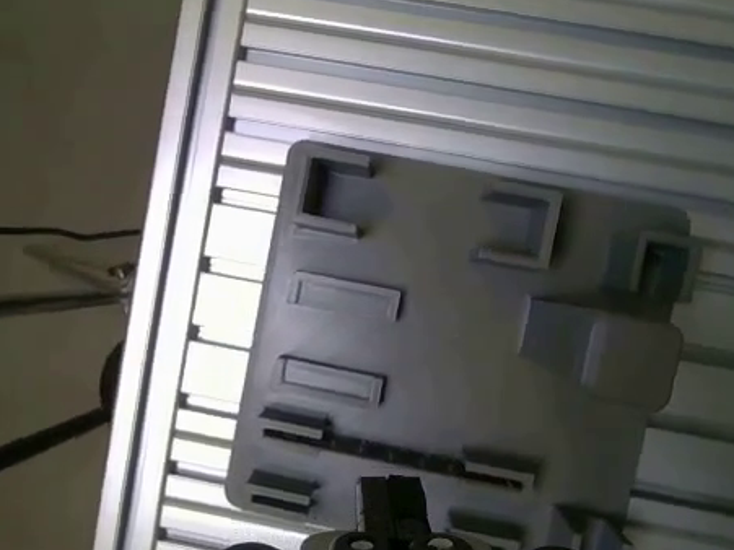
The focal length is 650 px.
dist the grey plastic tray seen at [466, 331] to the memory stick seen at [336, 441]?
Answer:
92mm
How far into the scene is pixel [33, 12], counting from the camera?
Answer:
1160mm
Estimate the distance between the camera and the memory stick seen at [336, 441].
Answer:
343mm
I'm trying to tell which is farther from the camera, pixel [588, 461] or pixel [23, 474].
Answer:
Pixel [23, 474]
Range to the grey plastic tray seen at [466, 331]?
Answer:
347mm
